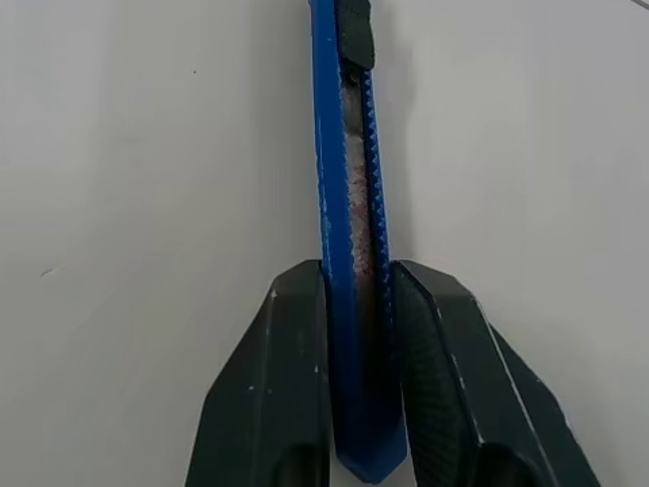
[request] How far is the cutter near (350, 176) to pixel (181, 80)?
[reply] 49 millimetres or so.
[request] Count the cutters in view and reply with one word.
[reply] One
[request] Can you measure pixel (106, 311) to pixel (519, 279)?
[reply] About 78 millimetres, straight-line.
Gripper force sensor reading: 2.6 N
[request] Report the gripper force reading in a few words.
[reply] 2.6 N
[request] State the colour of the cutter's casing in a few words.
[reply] Blue.
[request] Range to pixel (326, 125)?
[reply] Around 102 millimetres.
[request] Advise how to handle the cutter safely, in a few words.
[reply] Keep the blade retracted.
